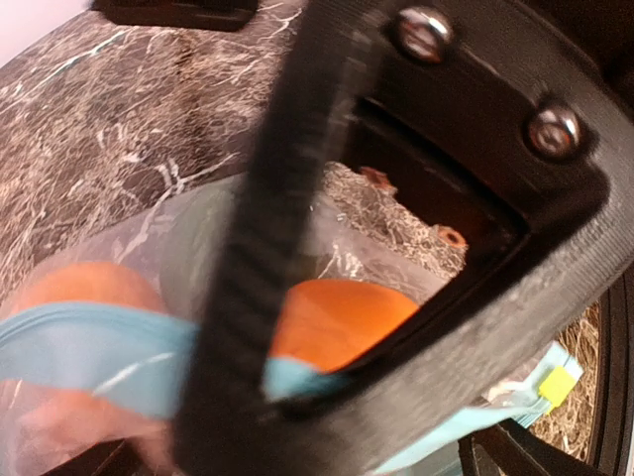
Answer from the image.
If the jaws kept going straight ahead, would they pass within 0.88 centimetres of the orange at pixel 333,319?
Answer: no
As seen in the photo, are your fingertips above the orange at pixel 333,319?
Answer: no
